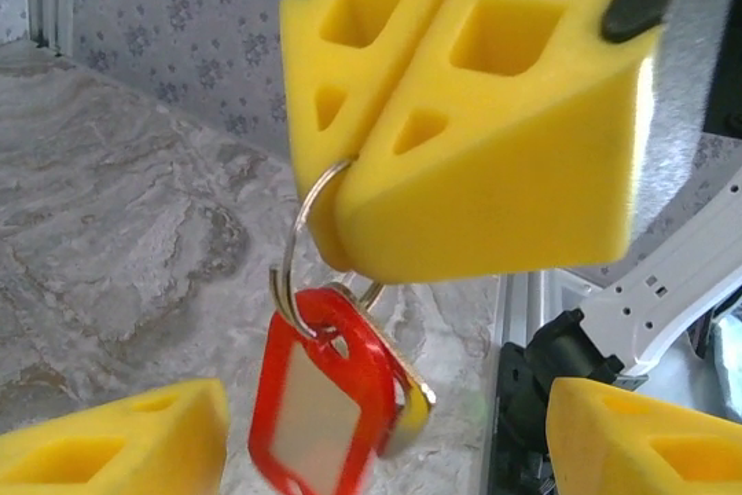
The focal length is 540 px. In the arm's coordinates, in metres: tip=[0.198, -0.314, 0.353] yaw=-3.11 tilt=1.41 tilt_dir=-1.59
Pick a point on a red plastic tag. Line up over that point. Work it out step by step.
Red plastic tag: at (326, 407)
Where the gripper would land: (388, 408)
Gap right in the picture ≈ -0.013 m
Gap up in the picture ≈ -0.012 m
Picture right, in the arm's axes = (cos(yaw), sin(yaw)) = (cos(-3.11), sin(-3.11)) = (-1.000, -0.032)
Picture up, in the arm's axes = (-sin(yaw), cos(yaw)) = (0.032, -1.000)
Move = gap right × picture right + gap up × picture up = -0.013 × (-1.000, -0.032) + (-0.012) × (0.032, -1.000) = (0.013, 0.012) m
Goal = tip + move = (0.198, -0.314) + (0.013, 0.012) = (0.211, -0.302) m
Distance to move = √(0.013² + 0.012²) = 0.018 m
Lined up before moving (within 0.02 m)? 0.018 < 0.02, so yes
